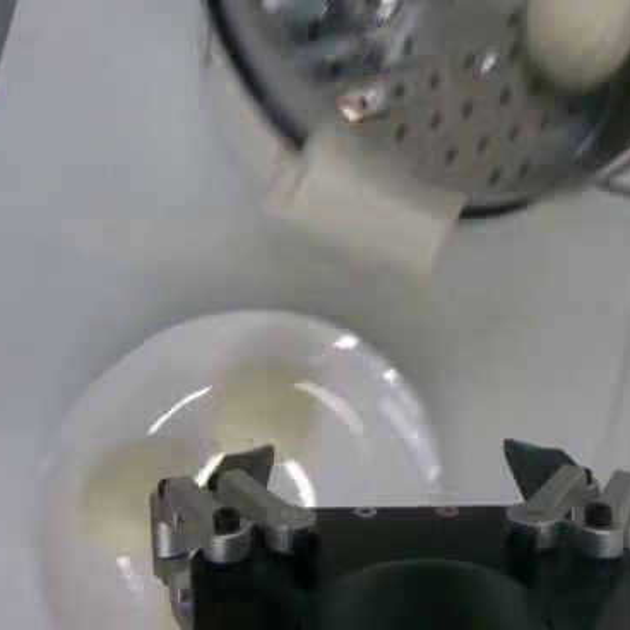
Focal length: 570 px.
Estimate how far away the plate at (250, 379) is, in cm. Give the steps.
Physical size ≈ 28.8 cm
Edge pixels: (40, 544), (394, 368)
Apparent size = √((394 − 40)² + (544 − 368)²) = 395 px
Depth = focal length × physical size ÷ apparent size = 570 × 28.8 ÷ 395 = 41.6 cm
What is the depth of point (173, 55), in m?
0.434
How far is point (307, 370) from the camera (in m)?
0.456
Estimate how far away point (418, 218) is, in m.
0.283
